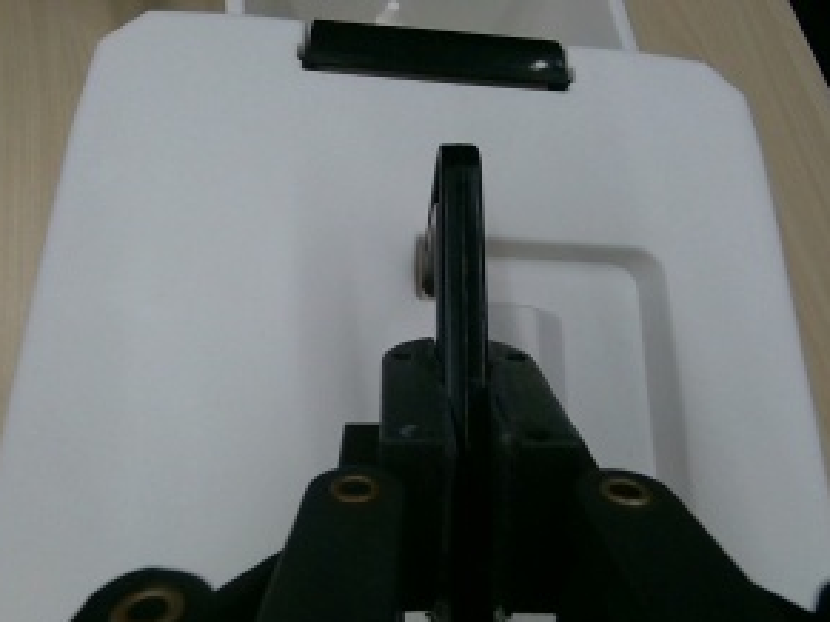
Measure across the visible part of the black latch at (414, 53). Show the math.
Physical span ≈ 6.4 cm
Edges: (304, 44), (568, 67)
Apparent span = √((568 − 304)² + (67 − 44)²) = 265 px
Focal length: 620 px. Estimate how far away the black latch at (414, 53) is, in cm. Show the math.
Distance = focal length × physical span / apparent span = 620 × 6.4 / 265 = 15.0 cm
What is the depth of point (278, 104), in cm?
14.0
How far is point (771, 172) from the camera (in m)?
0.44
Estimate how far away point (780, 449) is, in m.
0.12
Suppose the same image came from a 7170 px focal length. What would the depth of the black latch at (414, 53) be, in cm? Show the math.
Distance = focal length × physical span / apparent span = 7170 × 6.4 / 265 = 173.2 cm
